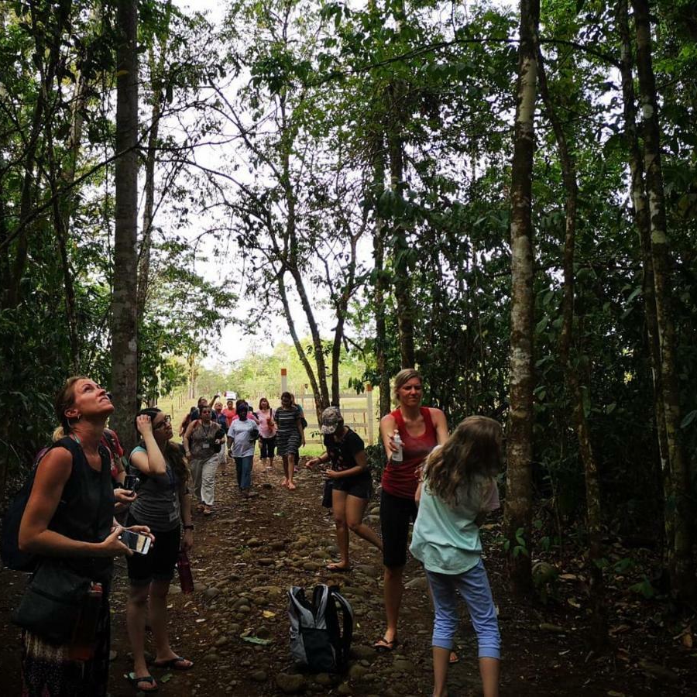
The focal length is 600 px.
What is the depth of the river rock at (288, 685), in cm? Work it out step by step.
Edges: (275, 683), (305, 683)
Physical size ≈ 19.7 cm
Apparent size = 305 - 275 = 30 px
Depth = focal length * physical size / apparent size = 600 * 19.7 / 30 = 394.0 cm
